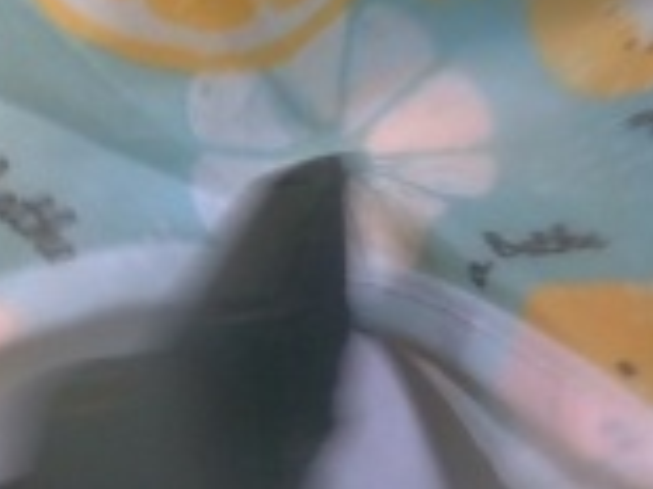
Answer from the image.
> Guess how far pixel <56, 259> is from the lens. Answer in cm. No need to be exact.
9 cm from the camera.
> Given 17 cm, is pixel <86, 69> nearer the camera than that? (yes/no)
Yes
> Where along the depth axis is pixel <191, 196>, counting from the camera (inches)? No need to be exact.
Pixel <191, 196> sits about 3 in away.
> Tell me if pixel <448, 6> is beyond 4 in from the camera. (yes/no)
No
